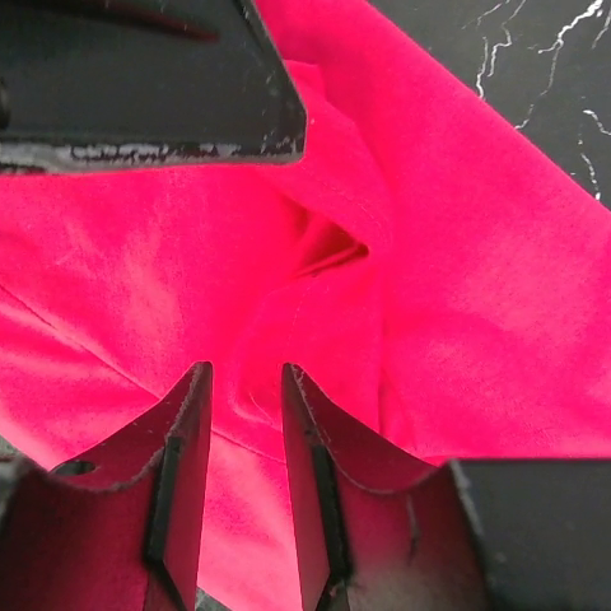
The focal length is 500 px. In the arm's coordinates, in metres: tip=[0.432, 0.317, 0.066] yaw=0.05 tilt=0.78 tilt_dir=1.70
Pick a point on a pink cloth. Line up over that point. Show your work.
Pink cloth: at (458, 295)
Going straight down, the gripper lands at: (252, 357)
Gap right in the picture ≈ 0.075 m
Gap up in the picture ≈ 0.021 m
Picture right, in the arm's axes = (cos(yaw), sin(yaw)) = (cos(0.05), sin(0.05)) = (0.999, 0.050)
Picture up, in the arm's axes = (-sin(yaw), cos(yaw)) = (-0.050, 0.999)
Move = gap right × picture right + gap up × picture up = 0.075 × (0.999, 0.050) + 0.021 × (-0.050, 0.999) = (0.074, 0.025) m
Goal = tip + move = (0.432, 0.317) + (0.074, 0.025) = (0.506, 0.342) m
Distance to move = √(0.074² + 0.025²) = 0.078 m
Lined up to begin with (within 0.02 m)? 0.078 ≥ 0.02, so no
